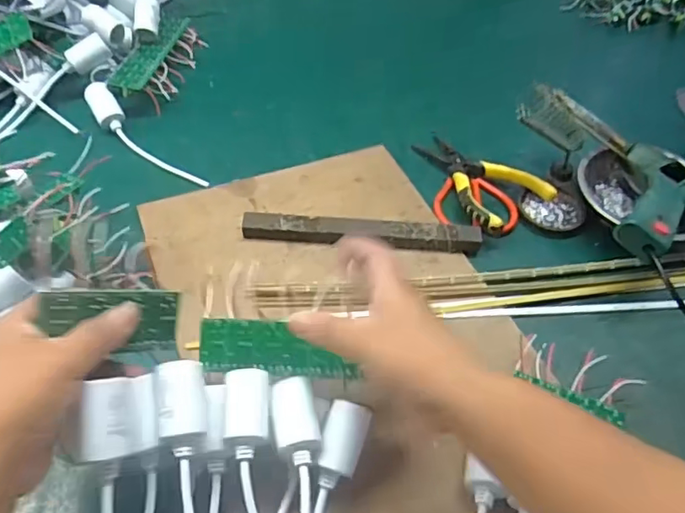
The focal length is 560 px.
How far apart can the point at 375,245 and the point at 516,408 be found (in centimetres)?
14.1

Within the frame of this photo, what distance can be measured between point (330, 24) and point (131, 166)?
1.169 feet

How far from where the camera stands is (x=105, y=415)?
0.298 m

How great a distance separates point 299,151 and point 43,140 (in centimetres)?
26.4

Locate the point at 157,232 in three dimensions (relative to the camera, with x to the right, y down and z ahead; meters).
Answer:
(-0.169, -0.021, 0.512)

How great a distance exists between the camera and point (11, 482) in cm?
27.3

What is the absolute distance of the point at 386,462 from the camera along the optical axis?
1.275 ft

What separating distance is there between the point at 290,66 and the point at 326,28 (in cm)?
9.9

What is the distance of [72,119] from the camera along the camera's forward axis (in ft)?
1.963

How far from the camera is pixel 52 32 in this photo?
0.637m

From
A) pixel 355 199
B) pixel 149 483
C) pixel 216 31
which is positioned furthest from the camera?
pixel 216 31

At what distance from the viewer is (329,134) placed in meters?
0.622

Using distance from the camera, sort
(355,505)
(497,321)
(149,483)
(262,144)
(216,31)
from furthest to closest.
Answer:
(216,31), (262,144), (497,321), (355,505), (149,483)

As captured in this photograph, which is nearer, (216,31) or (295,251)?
(295,251)

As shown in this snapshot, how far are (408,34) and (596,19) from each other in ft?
0.863

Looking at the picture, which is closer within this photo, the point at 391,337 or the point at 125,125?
the point at 391,337

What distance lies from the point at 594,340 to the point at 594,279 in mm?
66

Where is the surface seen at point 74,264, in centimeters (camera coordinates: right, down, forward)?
(-21.5, 0.7, 44.8)

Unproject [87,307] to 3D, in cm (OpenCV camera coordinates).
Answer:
(-14.3, 2.9, 31.3)

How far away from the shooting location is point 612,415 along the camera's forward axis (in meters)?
0.398

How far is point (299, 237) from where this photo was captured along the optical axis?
510mm

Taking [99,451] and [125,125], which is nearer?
[99,451]

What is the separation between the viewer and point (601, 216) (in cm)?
52.6
